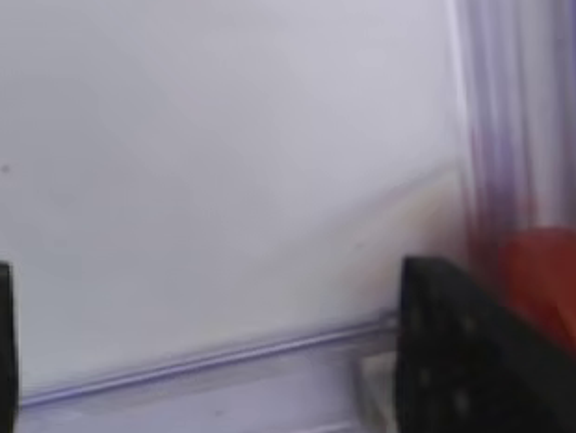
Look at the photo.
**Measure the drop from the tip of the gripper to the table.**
The drop is 7.9 cm.

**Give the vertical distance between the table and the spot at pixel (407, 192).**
Its height is 0.0 cm.

